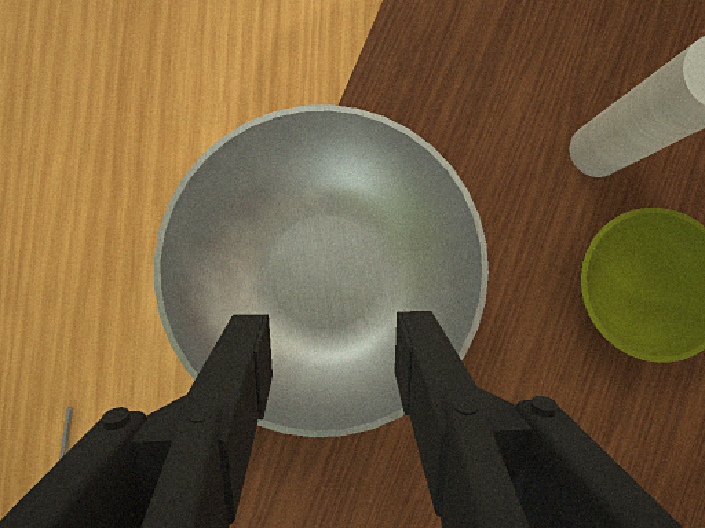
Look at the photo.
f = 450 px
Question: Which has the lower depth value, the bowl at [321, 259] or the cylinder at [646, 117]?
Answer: The cylinder

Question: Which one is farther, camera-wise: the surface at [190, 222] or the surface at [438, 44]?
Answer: The surface at [438, 44]

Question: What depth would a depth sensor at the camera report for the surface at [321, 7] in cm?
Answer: Around 27 centimetres

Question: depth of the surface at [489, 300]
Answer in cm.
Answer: Around 25 centimetres

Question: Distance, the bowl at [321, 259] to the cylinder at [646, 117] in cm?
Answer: Around 17 centimetres

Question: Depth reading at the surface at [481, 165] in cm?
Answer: Around 26 centimetres

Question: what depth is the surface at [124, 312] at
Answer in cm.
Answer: Around 25 centimetres

